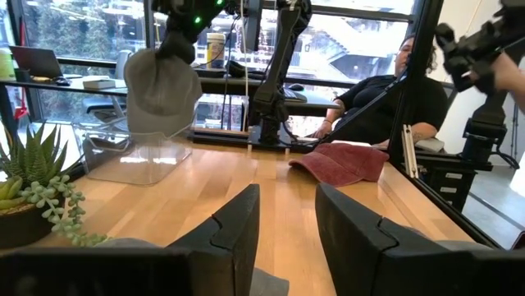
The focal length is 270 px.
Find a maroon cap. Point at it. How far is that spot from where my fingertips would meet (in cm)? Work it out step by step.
Where the fingertips would meet: pixel (289, 196), depth ≈ 11.0 cm
Maroon cap: pixel (341, 164), depth ≈ 61.0 cm
Ahead = object depth - fingertip depth = 61.0 - 11.0 = 50.0 cm
Right of the fingertips ≈ 16.6 cm
Down from the fingertips ≈ 1.2 cm
Distance = sqrt(ahead^2 + right^2 + down^2) = sqrt(50.0^2 + 16.6^2 + 1.2^2) = 52.7 cm
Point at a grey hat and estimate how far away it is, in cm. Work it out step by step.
Location: (165, 90)
Edge pixels: (128, 94), (201, 89)
Apparent size = sqrt((201 - 128)^2 + (94 - 89)^2) = 73 px
True size ≈ 15.8 cm
Depth = focal length * true size / apparent size = 270 * 15.8 / 73 = 58.4 cm
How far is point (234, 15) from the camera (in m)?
1.30
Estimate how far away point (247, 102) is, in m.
1.20
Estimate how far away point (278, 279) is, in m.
0.26
